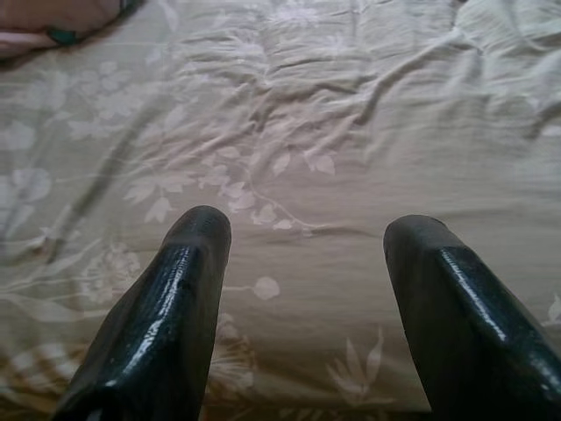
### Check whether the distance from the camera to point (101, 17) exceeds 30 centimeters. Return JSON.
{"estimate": true}

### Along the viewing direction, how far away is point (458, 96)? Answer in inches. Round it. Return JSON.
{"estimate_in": 16}

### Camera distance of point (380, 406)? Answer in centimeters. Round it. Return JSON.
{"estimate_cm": 29}

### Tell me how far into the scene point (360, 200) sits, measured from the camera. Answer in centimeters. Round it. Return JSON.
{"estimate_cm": 35}

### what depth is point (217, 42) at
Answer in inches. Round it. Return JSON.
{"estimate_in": 21}

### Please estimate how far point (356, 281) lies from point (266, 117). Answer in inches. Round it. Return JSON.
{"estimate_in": 9}

